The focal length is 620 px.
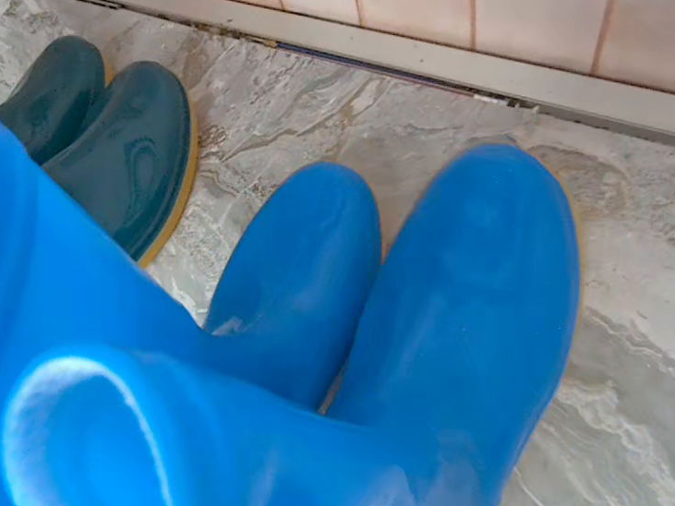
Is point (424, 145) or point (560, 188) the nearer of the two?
point (560, 188)

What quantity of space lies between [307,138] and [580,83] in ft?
0.504

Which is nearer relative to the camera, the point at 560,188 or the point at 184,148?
the point at 560,188

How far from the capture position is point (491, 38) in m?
0.388

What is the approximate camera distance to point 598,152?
0.359 m

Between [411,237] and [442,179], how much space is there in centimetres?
3.4

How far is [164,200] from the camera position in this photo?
0.387 meters

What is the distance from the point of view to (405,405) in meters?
0.282

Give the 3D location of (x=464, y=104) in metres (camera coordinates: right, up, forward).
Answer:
(0.069, 0.080, 0.385)

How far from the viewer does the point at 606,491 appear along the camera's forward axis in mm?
312

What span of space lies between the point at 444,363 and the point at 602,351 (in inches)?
3.43

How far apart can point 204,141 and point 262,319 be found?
6.53 inches

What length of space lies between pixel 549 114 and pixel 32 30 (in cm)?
41.5

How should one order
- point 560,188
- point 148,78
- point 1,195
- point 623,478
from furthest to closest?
1. point 148,78
2. point 560,188
3. point 623,478
4. point 1,195

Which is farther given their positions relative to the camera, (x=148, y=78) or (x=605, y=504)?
(x=148, y=78)

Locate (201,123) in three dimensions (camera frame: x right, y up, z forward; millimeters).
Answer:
(-99, 86, 432)

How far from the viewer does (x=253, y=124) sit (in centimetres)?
41.9

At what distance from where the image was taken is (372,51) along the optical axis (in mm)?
416

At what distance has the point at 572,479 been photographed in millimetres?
316

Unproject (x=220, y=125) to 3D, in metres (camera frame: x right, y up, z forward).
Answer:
(-0.085, 0.083, 0.427)

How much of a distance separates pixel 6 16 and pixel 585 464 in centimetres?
54.6

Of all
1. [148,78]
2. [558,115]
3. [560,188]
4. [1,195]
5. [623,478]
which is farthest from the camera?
[148,78]

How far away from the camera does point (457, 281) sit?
1.001 feet
